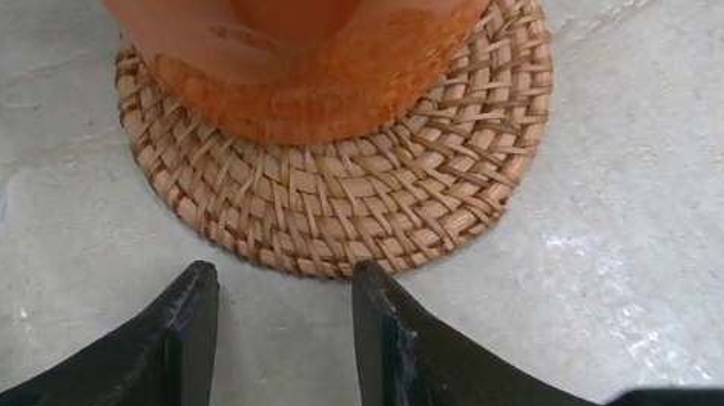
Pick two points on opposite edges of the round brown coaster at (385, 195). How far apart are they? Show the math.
Actual size ≈ 9.9 cm
Edges: (149, 182), (547, 103)
Size in the image = √((547 - 149)² + (182 - 103)²) = 406 px
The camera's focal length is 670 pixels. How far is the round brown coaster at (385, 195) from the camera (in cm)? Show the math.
Distance from the camera = focal length · actual size / size in the image = 670 · 9.9 / 406 = 16.3 cm
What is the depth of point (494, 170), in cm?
15.9
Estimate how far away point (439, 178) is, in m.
0.16
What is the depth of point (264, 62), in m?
0.11
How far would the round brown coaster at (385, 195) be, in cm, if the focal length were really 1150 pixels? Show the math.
Distance from the camera = focal length · actual size / size in the image = 1150 · 9.9 / 406 = 28.0 cm
